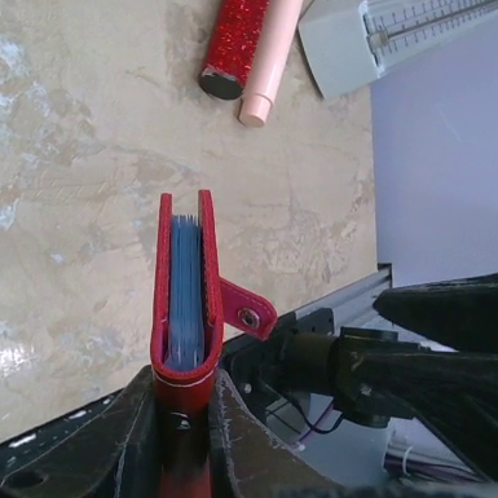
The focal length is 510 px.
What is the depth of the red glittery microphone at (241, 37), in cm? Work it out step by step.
True size ≈ 3.7 cm
Edge pixels: (215, 29), (257, 42)
Apparent size = √((257 − 215)² + (42 − 29)²) = 44 px
Distance from the camera = focal length × true size / apparent size = 510 × 3.7 / 44 = 42.9 cm
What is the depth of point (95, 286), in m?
0.365
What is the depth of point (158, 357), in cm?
11.0
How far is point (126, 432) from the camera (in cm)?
9.5
